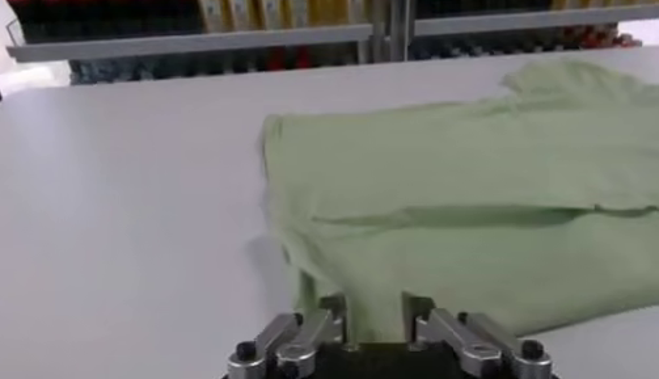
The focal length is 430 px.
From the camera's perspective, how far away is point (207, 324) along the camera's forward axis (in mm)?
274

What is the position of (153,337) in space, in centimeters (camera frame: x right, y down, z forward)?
(-10.8, 9.1, 26.8)

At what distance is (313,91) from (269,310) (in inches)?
14.76

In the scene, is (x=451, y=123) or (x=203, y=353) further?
(x=451, y=123)

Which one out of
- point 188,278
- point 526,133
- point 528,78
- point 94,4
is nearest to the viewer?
point 188,278

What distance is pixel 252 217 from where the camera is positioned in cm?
36.4

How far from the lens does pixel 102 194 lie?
40.3cm

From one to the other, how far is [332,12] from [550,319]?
104.3 cm

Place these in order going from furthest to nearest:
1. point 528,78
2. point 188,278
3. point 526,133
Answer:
point 528,78
point 526,133
point 188,278

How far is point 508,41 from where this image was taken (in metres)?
1.438

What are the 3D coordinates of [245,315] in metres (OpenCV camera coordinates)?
(-0.053, 0.081, 0.278)

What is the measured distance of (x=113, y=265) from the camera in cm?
32.4

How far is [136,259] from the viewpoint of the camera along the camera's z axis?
0.329 metres

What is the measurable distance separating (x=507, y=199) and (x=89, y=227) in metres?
0.347

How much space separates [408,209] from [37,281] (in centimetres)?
27.7

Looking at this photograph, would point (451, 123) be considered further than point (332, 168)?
Yes

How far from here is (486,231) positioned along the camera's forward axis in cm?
32.8

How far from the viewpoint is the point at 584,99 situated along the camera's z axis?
550mm

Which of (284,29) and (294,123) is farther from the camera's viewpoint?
(284,29)

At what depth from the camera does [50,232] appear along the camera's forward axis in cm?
36.0

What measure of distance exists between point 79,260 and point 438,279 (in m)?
0.266

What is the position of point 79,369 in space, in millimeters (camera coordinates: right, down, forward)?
(-143, 103, 251)

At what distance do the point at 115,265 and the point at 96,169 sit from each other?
157mm
